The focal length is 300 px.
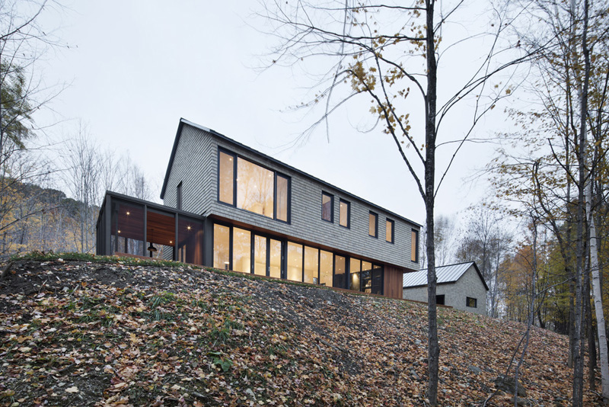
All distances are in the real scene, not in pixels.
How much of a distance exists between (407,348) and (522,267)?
23.4m

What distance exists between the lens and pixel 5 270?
4.85 metres

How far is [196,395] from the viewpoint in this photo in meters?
3.44

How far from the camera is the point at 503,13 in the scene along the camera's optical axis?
14.5 feet

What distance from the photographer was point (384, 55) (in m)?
4.85

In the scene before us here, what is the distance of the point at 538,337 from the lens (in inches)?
512

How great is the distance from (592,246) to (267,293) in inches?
304

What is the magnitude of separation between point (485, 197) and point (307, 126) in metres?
7.62

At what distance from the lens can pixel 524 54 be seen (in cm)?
485

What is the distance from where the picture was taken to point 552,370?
8719 millimetres

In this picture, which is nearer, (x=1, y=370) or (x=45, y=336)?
(x=1, y=370)

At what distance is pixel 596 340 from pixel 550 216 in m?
13.5

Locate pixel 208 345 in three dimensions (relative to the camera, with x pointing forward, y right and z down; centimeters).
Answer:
(443, -141, 209)

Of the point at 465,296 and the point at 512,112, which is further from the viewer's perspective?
the point at 465,296

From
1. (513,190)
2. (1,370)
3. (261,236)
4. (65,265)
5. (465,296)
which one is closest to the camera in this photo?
(1,370)

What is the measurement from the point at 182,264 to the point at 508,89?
774 cm

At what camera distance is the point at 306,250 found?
13.1 m

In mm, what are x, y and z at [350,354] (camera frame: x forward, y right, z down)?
(6277, 961, 3153)

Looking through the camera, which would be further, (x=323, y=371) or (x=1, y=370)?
(x=323, y=371)

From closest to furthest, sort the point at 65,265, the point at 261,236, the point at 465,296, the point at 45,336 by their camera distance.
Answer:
the point at 45,336
the point at 65,265
the point at 261,236
the point at 465,296

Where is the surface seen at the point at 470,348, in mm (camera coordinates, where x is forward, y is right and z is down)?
(8648, 4782, 4169)

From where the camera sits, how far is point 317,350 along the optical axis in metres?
5.80

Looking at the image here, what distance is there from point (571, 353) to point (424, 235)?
71.3 feet
